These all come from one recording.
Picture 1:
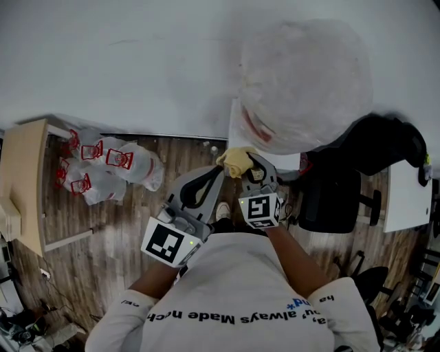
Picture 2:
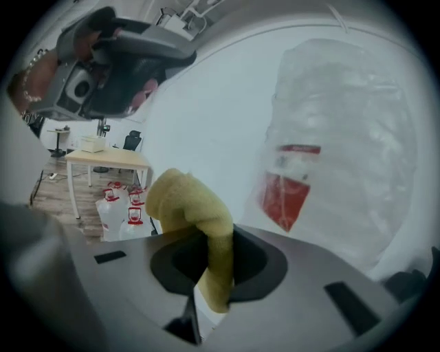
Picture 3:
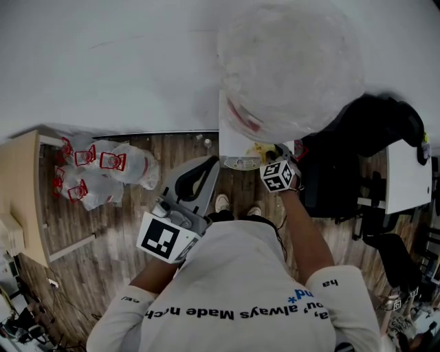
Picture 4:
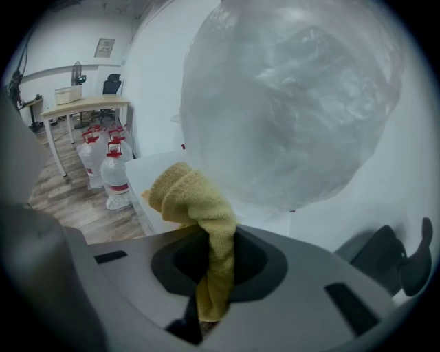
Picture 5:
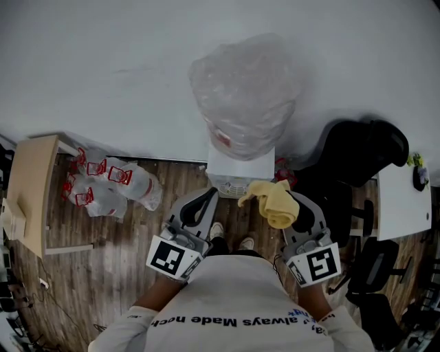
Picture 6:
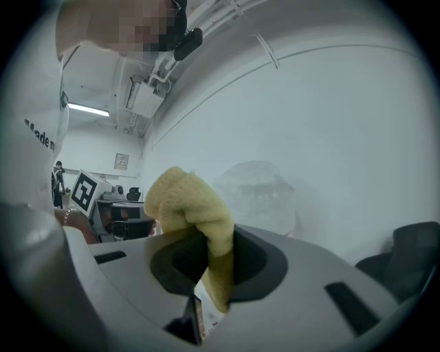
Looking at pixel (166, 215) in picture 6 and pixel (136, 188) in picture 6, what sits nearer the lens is pixel (166, 215) in picture 6.
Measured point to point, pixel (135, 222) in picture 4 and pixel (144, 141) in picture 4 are 69.9 cm apart.
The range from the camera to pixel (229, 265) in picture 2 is 8.4 cm.
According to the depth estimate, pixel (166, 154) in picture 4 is 19.2 cm from the camera.
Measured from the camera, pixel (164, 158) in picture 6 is 138.5 cm away.
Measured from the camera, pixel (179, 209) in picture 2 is 8.1 cm away.
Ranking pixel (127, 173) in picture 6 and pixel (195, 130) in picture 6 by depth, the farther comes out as pixel (127, 173) in picture 6.
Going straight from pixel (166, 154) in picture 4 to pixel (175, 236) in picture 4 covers 16.7 cm.
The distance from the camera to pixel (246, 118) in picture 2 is 39.7 cm.
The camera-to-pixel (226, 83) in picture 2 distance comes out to 50.2 cm.
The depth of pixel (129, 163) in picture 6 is 280.8 cm.
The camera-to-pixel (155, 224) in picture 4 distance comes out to 8.9 cm.
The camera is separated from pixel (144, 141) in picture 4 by 77.5 cm.
